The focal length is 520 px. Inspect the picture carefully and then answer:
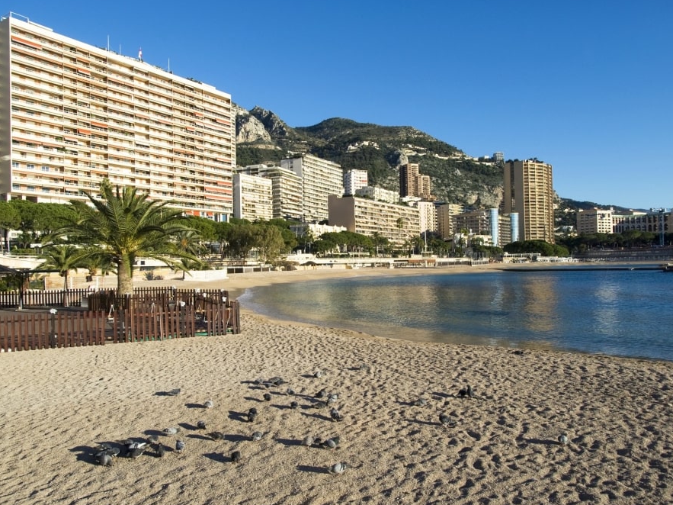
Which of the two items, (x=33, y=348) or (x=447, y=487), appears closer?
(x=447, y=487)

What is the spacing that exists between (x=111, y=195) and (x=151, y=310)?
19.8 ft

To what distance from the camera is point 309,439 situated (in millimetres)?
6815

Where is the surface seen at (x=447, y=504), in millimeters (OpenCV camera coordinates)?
(1120, 2540, 5286)

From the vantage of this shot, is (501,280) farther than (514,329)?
Yes

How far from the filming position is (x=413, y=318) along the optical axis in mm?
26082

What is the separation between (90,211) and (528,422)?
57.8ft

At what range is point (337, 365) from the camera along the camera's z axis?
12273mm

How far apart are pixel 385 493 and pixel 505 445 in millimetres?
2230

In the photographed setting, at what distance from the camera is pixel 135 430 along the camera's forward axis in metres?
7.35

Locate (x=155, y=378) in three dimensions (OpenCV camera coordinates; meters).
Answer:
(-3.67, 2.55, 10.47)

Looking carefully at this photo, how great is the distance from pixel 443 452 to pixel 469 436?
75 cm

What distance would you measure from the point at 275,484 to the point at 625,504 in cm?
359

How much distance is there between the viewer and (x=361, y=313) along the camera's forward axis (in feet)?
96.0

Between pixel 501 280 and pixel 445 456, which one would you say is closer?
pixel 445 456

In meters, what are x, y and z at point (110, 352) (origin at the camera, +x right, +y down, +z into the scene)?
(-5.78, 2.57, 13.25)

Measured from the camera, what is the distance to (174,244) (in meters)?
21.6

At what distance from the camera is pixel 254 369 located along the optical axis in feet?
37.7

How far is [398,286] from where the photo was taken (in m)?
59.2

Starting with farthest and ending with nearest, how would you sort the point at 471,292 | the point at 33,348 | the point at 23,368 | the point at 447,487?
1. the point at 471,292
2. the point at 33,348
3. the point at 23,368
4. the point at 447,487

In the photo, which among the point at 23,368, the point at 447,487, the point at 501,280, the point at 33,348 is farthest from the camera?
the point at 501,280

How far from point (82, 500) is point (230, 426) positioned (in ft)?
8.11

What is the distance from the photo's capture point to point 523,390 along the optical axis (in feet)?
32.6
